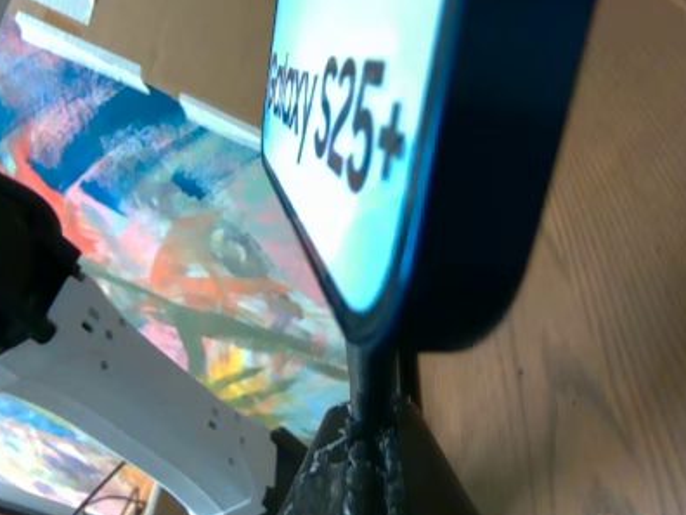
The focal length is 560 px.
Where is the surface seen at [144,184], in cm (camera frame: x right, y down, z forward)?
(-33.9, -12.5, 96.9)

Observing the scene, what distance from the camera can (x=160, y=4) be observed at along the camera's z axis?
0.755m

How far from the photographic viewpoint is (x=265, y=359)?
50.90 inches

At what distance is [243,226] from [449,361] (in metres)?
0.583

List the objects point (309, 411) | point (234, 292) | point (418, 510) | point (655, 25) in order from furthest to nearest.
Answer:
1. point (309, 411)
2. point (234, 292)
3. point (655, 25)
4. point (418, 510)

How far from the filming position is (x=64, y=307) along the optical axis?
1.005 ft

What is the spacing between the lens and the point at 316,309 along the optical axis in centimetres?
117.2

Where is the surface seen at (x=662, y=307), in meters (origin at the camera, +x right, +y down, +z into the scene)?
(0.200, 0.031, 0.345)

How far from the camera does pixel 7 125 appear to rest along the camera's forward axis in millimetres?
903

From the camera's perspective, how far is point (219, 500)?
36.8 centimetres

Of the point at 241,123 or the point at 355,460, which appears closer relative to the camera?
the point at 355,460

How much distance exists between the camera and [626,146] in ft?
1.416

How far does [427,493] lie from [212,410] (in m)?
0.331

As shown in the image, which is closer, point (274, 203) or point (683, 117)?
point (683, 117)

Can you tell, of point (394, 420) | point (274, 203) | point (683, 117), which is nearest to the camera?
point (394, 420)

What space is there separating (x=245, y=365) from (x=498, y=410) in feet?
3.076

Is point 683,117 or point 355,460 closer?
point 355,460

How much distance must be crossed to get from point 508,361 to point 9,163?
887 mm

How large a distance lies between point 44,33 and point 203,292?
0.542 m

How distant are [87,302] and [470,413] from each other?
31.6 cm

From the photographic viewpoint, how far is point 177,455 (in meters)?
0.348

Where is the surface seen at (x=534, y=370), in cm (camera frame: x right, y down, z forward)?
(14.7, 8.6, 42.8)

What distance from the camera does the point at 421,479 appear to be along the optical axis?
0.224ft
